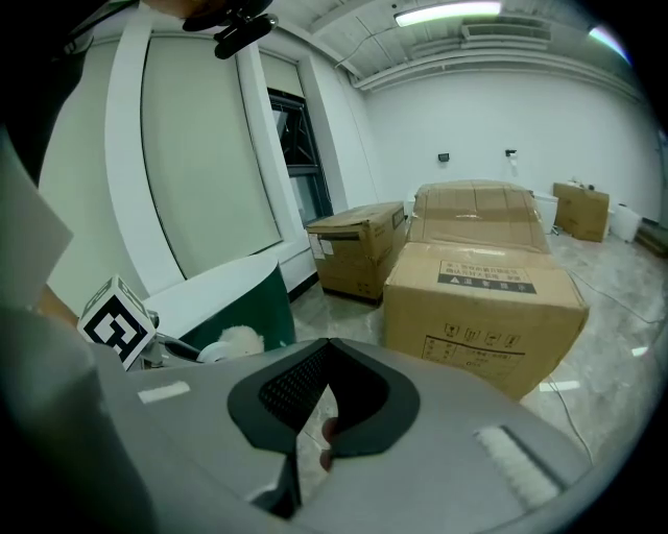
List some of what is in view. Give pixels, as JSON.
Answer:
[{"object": "tub", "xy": [234, 287]}]

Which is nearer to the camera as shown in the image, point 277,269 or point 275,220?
point 277,269

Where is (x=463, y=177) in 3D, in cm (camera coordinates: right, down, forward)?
(193.0, -124.7, 177.3)

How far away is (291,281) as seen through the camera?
3.866 ft

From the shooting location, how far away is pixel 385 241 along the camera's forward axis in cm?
87.8

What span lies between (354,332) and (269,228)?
0.958 metres

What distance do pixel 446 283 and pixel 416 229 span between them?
0.324 m

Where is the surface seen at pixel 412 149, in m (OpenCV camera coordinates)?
(1.228, -1.741, 1.989)

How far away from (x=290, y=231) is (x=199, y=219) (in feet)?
2.057

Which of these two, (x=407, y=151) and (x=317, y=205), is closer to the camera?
(x=317, y=205)

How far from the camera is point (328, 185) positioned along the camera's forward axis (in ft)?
5.444

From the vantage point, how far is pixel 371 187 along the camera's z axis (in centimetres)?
203.6

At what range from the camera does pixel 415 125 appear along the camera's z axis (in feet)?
5.838

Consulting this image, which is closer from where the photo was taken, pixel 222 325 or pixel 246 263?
pixel 222 325

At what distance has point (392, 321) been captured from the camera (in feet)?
1.389

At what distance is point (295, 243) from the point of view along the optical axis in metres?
1.172

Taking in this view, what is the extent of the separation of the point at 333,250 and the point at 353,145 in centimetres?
158.3

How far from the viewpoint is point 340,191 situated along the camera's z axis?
161.3 centimetres
